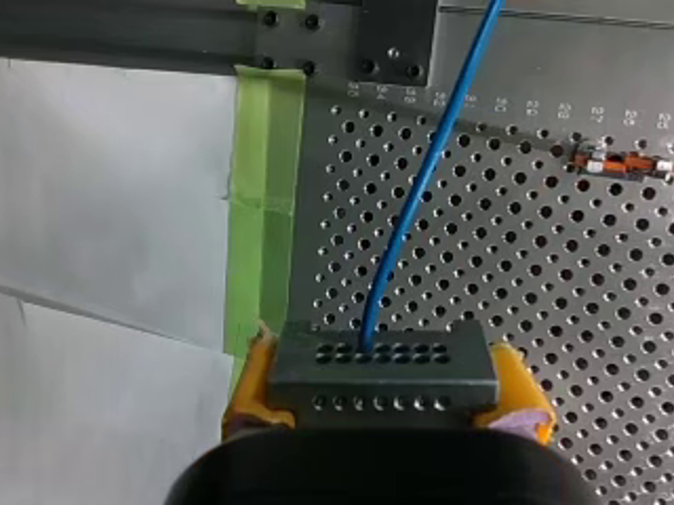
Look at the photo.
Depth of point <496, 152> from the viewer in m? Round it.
It's 0.42 m away.
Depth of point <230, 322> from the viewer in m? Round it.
It's 0.49 m away.
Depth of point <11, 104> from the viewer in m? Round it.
It's 0.51 m away.
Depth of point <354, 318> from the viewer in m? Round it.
It's 0.47 m away.
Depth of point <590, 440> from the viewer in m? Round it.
It's 0.43 m away.
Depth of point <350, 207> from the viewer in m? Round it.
It's 0.45 m away.
